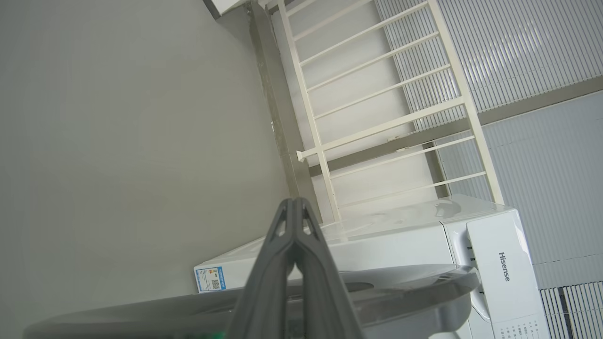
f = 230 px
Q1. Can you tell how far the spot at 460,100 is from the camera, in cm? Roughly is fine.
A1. 103 centimetres.

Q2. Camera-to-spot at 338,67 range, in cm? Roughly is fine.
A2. It's 123 centimetres away.

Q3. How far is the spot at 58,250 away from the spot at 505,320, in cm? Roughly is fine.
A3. Just about 80 centimetres.

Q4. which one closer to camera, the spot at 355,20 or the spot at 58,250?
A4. Going with the spot at 58,250.

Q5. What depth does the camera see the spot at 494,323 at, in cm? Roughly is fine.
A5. Estimated at 36 centimetres.

